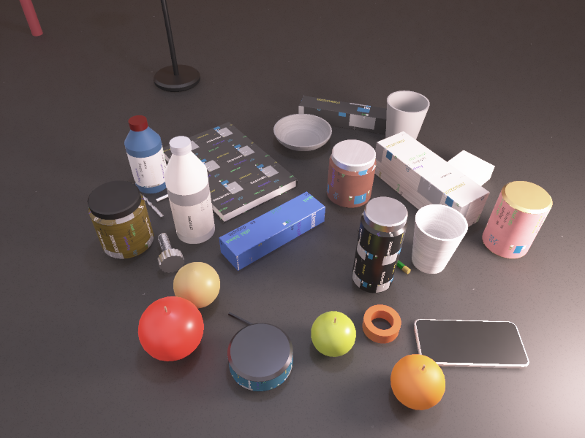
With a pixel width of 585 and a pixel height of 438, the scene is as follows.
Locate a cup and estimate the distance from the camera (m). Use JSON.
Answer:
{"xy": [405, 119], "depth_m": 0.919}

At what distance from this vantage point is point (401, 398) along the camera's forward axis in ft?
1.91

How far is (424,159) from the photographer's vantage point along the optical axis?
2.807 feet

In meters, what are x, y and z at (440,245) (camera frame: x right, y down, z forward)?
(0.215, 0.039, 0.699)

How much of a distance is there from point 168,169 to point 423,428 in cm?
49.2

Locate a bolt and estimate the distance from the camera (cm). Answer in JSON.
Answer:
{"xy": [169, 255], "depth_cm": 72.9}

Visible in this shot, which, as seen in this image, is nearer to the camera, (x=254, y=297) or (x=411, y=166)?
(x=254, y=297)

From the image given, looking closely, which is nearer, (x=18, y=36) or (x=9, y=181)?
(x=9, y=181)

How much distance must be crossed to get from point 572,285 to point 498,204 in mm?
170

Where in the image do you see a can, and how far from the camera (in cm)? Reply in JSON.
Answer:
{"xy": [260, 357], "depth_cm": 61.4}

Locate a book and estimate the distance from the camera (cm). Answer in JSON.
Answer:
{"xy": [237, 171], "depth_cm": 90.4}

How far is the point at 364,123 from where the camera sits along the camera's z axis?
40.26 inches

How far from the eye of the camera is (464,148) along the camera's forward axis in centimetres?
99.8

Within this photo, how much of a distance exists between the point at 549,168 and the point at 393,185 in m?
0.33

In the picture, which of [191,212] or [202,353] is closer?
[202,353]

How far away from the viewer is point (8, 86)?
1.15 metres

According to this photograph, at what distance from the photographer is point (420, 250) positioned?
28.79 inches

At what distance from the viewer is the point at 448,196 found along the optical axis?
78.7 centimetres

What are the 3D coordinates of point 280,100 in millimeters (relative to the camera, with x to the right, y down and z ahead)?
(-28, -277, 1122)

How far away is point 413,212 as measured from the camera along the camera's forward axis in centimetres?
86.0

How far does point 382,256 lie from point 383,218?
2.41 inches
